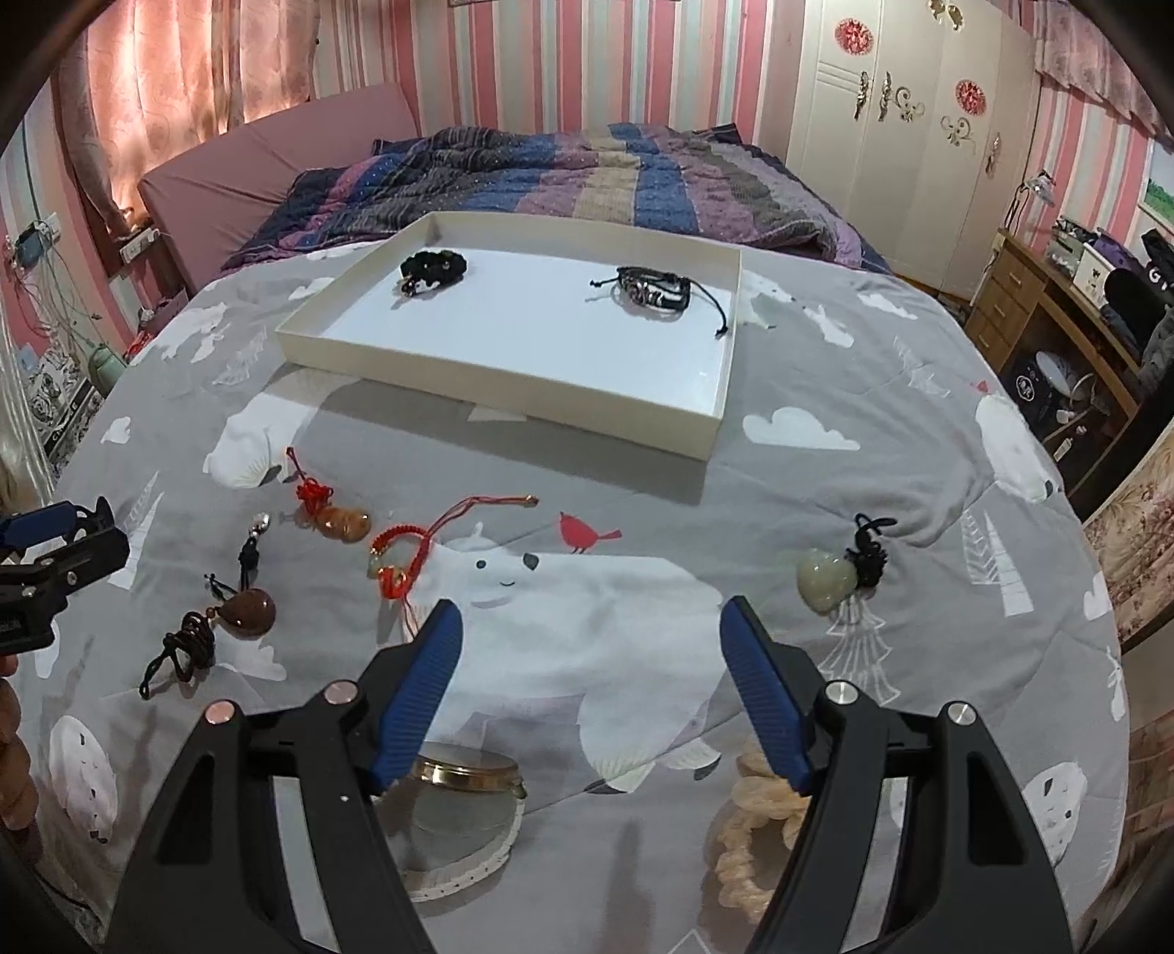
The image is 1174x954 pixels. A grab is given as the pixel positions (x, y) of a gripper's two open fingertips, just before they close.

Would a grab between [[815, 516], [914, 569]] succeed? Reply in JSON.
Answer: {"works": true}

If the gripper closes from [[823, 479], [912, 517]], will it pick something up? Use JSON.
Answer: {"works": false, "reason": "misses"}

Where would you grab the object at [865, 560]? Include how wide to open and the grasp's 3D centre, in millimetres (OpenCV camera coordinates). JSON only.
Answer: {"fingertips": [[819, 517], [911, 578]], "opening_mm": 66, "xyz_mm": [149, 35, 208]}

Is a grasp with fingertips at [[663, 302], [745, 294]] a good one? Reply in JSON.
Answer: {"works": false, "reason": "finger_hits_object"}

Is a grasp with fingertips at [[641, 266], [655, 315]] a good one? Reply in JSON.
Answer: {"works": true}

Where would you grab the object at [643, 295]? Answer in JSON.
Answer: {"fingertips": [[624, 299], [696, 284]]}

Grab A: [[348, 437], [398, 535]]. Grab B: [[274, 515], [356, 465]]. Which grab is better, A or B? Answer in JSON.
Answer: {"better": "B", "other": "misses"}

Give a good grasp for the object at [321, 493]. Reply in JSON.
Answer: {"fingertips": [[305, 465], [358, 561]]}

